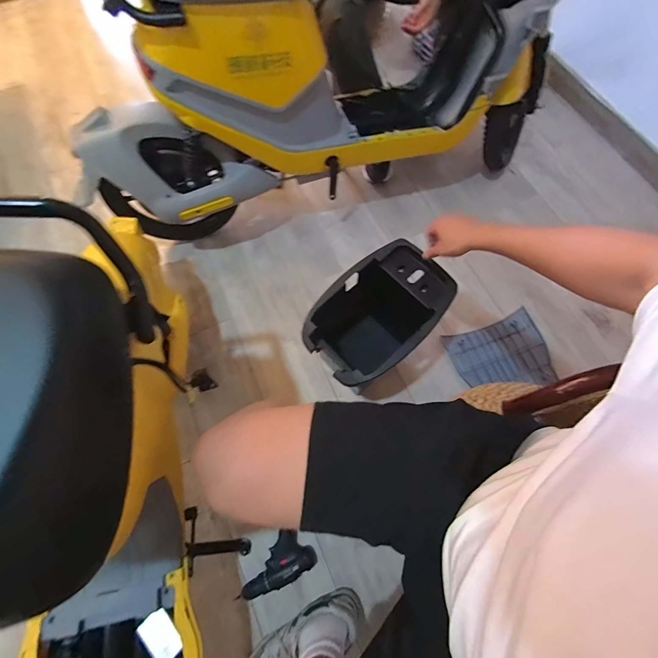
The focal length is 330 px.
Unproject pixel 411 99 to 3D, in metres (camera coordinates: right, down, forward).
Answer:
(0.267, -0.741, 1.080)

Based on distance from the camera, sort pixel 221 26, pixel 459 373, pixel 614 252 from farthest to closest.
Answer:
pixel 459 373
pixel 221 26
pixel 614 252

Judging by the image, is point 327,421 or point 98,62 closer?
point 327,421

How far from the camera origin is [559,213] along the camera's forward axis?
1214 millimetres

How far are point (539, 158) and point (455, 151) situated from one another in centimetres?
34.0

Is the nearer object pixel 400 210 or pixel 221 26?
pixel 221 26

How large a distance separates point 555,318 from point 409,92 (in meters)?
0.86

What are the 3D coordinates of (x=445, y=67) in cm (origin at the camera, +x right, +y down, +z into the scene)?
(36.0, -80.6, 103.3)

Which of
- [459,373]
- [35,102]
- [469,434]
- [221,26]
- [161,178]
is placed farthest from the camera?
[35,102]

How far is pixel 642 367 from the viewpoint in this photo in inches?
10.05

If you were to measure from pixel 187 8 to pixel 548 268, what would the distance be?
2.497 ft

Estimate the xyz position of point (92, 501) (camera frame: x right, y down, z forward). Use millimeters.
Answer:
(-282, 206, 399)

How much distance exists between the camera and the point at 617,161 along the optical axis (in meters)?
1.29

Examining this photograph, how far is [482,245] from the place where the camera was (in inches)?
21.40

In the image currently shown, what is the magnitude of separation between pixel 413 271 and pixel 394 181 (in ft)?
2.09

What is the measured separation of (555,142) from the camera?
1.36 m

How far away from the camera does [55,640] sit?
0.57m

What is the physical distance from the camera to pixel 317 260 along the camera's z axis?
3.756 feet

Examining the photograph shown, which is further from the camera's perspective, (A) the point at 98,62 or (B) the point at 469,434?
(A) the point at 98,62

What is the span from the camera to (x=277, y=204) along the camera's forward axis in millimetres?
1179

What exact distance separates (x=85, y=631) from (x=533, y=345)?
124.5 cm

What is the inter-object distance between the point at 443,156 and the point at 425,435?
4.032 feet

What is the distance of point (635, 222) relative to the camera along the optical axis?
1302 millimetres
